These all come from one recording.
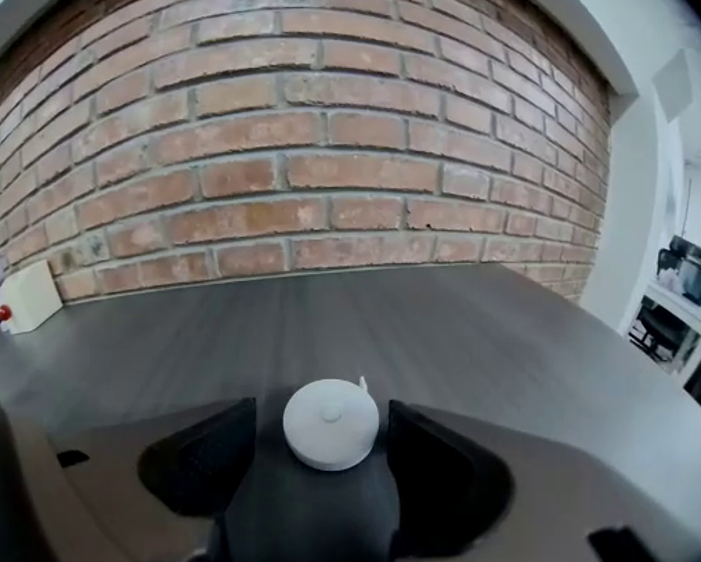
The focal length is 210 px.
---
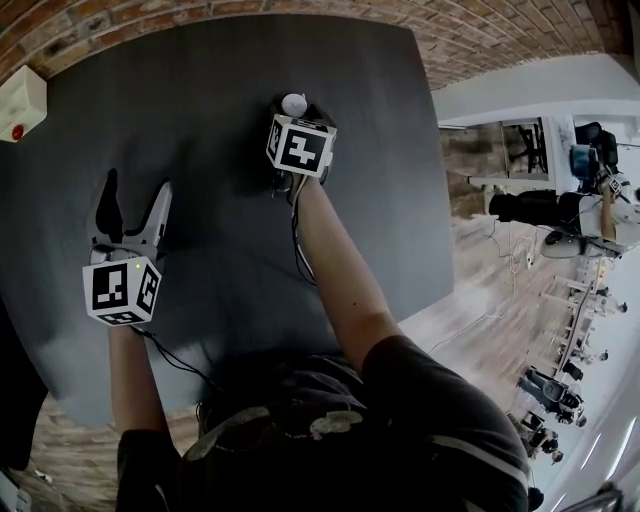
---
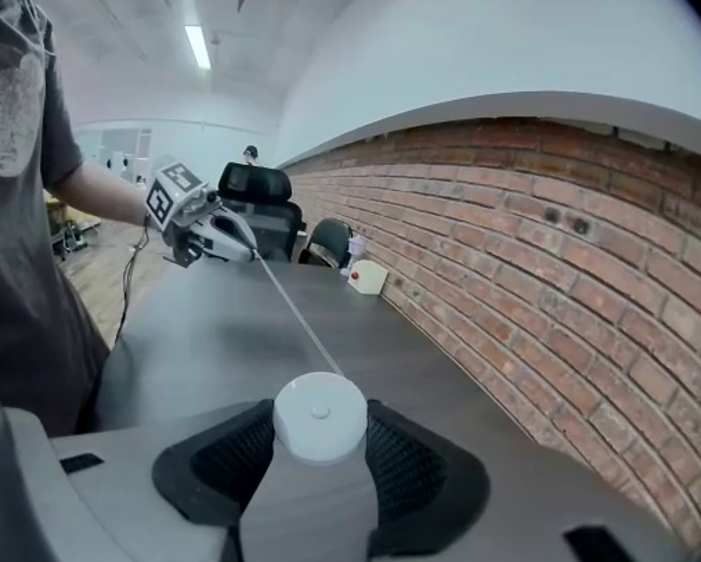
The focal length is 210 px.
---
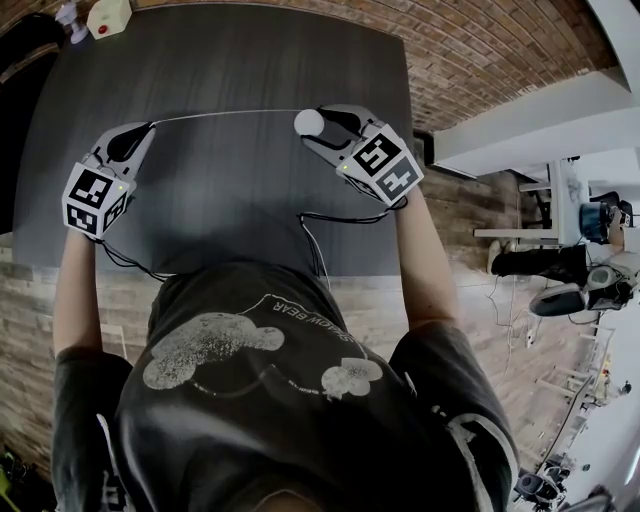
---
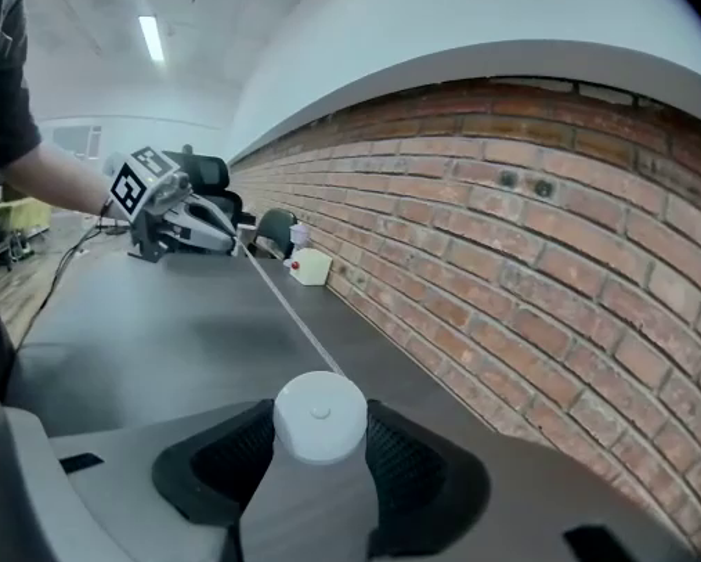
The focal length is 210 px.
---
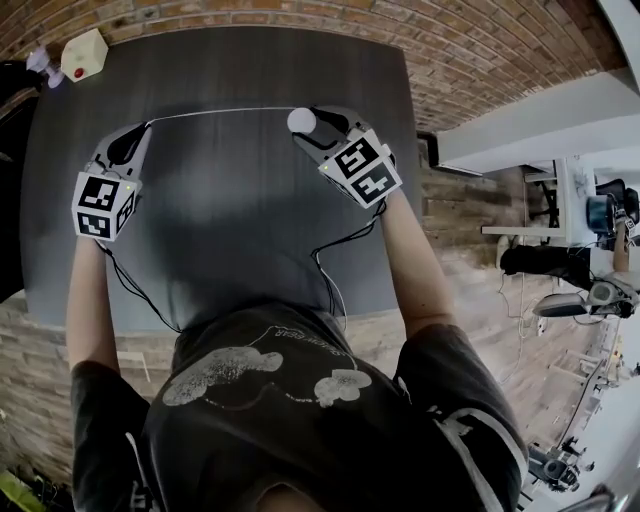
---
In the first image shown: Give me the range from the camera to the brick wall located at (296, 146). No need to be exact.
0.25 meters

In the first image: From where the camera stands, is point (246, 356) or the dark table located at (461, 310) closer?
point (246, 356)

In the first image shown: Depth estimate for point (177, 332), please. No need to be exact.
0.17 meters

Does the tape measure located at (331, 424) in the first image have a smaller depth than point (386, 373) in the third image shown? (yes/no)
yes

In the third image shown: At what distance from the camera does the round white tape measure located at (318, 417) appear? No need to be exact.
0.09 meters

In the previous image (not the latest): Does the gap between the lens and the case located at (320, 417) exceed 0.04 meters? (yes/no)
yes

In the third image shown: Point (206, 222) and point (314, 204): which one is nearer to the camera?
point (206, 222)

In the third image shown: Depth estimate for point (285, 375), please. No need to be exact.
0.35 meters

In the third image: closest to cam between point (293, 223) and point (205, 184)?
point (205, 184)

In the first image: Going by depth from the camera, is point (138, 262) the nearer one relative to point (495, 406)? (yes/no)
no

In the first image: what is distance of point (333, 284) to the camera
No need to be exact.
0.29 meters

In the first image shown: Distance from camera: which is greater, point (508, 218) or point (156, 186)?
point (508, 218)

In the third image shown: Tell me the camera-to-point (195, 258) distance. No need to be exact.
0.30 meters

